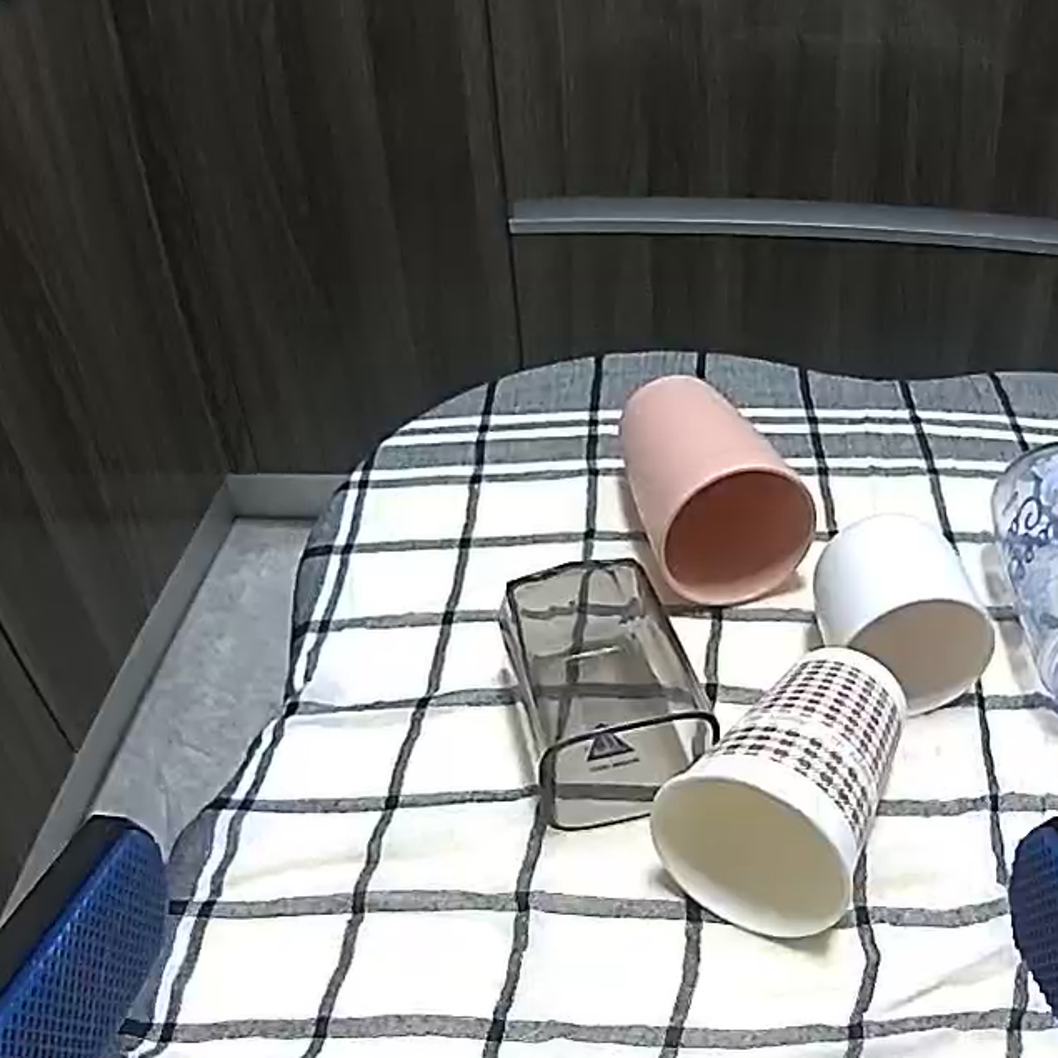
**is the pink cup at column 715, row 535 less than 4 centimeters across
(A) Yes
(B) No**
(B)

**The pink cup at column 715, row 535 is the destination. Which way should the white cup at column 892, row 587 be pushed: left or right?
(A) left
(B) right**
(A)

